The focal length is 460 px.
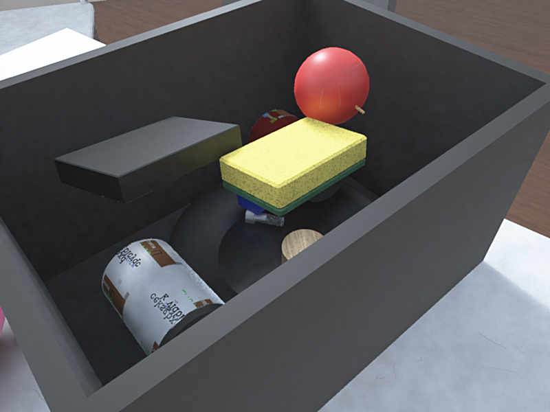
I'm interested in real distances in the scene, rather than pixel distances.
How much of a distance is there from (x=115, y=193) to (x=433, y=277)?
27.4 cm

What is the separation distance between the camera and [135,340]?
0.441m

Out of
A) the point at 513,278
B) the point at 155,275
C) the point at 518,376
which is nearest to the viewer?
the point at 155,275

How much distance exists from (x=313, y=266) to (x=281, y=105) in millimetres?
385

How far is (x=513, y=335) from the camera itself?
0.443m

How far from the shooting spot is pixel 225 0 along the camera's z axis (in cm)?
190.0

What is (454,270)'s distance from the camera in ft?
1.437

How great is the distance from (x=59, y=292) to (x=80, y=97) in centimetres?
21.0

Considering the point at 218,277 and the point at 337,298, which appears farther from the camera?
the point at 218,277

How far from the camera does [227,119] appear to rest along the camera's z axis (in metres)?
0.535

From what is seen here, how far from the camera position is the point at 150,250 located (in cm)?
40.9

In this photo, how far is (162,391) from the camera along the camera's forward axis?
0.197 m

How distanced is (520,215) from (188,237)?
1437 millimetres

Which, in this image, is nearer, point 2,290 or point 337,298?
point 2,290

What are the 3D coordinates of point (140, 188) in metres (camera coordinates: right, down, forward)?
(-0.091, -0.012, 0.308)

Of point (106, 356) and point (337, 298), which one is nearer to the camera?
point (337, 298)

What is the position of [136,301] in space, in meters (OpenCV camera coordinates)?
(-0.114, 0.079, 0.374)

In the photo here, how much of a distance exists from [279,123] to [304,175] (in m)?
0.207

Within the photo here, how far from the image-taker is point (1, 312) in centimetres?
43.3

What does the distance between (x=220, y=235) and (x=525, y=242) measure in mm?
351

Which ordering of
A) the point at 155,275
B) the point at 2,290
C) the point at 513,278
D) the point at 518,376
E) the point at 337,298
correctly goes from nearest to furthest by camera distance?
the point at 2,290 < the point at 337,298 < the point at 155,275 < the point at 518,376 < the point at 513,278

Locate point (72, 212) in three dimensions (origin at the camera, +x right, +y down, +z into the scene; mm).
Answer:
(-206, 7, 465)

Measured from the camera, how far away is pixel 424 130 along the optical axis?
0.468m
